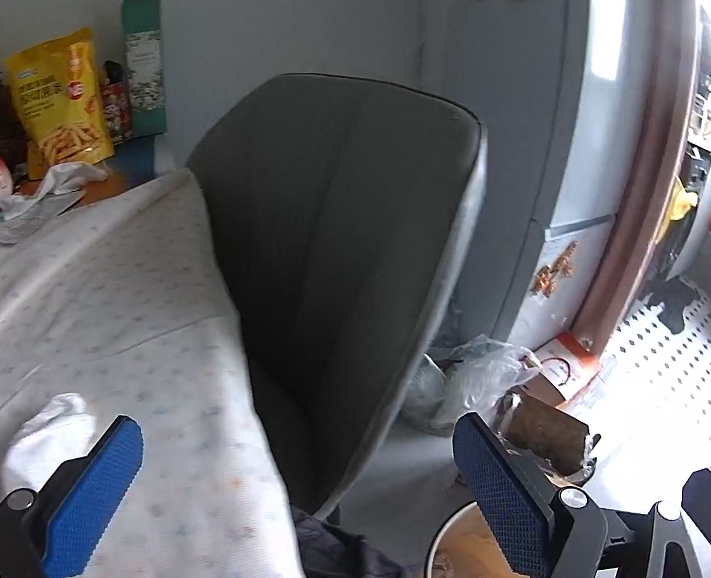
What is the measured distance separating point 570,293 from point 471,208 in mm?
1013

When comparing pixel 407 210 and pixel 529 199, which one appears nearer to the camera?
pixel 407 210

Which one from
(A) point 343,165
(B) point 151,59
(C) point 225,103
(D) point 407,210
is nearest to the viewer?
(D) point 407,210

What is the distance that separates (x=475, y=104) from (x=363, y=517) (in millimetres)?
1076

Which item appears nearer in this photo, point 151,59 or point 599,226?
point 151,59

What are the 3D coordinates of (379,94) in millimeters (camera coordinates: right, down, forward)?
(36, -236, 434)

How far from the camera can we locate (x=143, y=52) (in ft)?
2.165

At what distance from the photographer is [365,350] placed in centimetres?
36.7

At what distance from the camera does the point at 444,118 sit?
354mm

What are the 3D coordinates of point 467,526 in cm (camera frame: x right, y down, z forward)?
(20.7, 39.6, 55.9)

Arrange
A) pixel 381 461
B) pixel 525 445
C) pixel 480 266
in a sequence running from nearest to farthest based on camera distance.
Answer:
pixel 525 445 → pixel 381 461 → pixel 480 266

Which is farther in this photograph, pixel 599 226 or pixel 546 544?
pixel 599 226

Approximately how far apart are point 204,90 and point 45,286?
0.720 metres

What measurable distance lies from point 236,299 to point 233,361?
0.325 metres

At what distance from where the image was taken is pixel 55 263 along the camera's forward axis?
1.081 ft

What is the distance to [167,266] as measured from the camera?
0.360 m

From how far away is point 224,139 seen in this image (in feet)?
1.739

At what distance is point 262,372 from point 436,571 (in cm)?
49.9

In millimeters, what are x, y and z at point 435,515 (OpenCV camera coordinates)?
(222, 560, 851)

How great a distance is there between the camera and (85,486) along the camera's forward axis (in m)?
0.063

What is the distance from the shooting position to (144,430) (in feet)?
0.703

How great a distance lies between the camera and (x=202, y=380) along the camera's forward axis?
254 mm

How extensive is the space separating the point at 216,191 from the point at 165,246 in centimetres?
18.4
